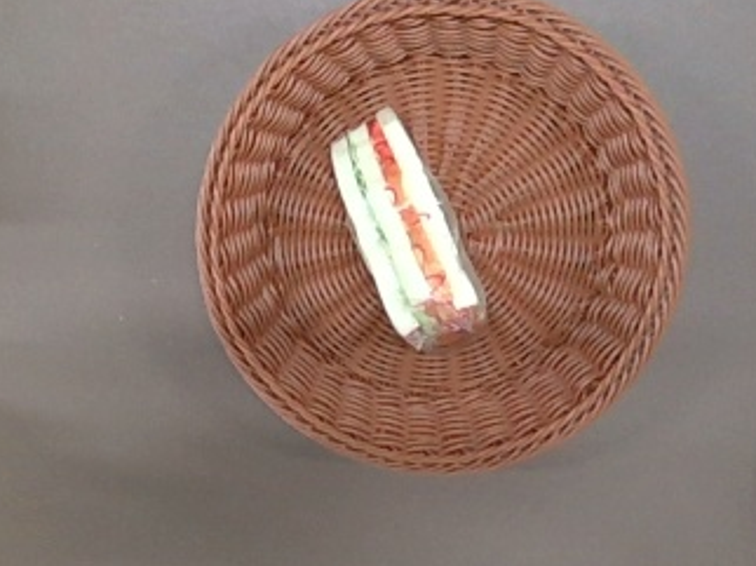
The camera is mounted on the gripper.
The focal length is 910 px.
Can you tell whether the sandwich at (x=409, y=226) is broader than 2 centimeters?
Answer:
Yes
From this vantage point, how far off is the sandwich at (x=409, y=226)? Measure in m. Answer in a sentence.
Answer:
The distance from the camera to the sandwich at (x=409, y=226) is 0.505 meters.
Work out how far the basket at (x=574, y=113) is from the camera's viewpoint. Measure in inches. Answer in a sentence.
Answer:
From the viewpoint of this photo, the basket at (x=574, y=113) is 22.0 inches away.
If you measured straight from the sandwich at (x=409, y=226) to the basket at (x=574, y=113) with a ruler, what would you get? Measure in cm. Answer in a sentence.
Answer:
distance from the sandwich at (x=409, y=226) to the basket at (x=574, y=113) is roughly 14.1 centimeters
